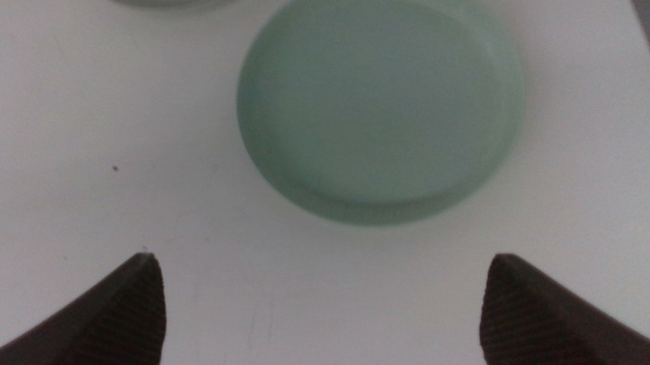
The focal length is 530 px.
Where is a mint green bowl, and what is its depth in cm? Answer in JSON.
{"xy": [380, 97], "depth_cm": 35.7}
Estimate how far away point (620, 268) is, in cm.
30.3
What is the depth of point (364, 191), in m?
0.34
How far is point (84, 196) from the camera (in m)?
0.37
